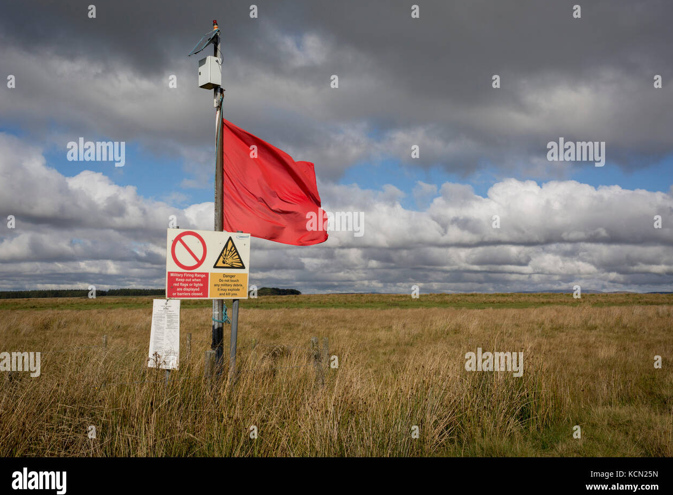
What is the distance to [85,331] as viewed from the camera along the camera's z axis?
1965cm

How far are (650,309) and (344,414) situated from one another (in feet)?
96.7

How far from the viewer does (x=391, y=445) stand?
15.4 feet

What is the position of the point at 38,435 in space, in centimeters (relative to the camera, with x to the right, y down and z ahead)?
(-312, 197, 444)

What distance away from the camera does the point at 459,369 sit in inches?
266

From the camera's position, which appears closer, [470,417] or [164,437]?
[164,437]

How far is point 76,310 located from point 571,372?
3619 cm

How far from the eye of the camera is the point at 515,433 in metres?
5.77

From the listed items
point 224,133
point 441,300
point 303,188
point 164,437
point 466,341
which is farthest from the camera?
point 441,300

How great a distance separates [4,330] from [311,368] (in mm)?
18834

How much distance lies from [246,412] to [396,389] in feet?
6.34

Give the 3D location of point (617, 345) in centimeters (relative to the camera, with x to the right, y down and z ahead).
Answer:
(965, 338, 1466)

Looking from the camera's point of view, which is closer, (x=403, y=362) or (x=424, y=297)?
(x=403, y=362)

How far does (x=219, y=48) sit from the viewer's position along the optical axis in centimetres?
709

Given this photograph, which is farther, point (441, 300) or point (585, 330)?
point (441, 300)

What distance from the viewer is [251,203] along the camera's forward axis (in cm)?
819

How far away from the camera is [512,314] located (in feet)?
87.4

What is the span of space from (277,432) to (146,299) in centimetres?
6809

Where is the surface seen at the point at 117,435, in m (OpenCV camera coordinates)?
(-2.25, 1.93, 4.37)

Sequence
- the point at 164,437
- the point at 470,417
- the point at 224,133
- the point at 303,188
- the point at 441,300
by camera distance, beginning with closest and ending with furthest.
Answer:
1. the point at 164,437
2. the point at 470,417
3. the point at 224,133
4. the point at 303,188
5. the point at 441,300

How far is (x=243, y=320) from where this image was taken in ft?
86.0

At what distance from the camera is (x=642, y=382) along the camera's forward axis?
915 centimetres

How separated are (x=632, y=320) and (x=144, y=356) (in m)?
23.4
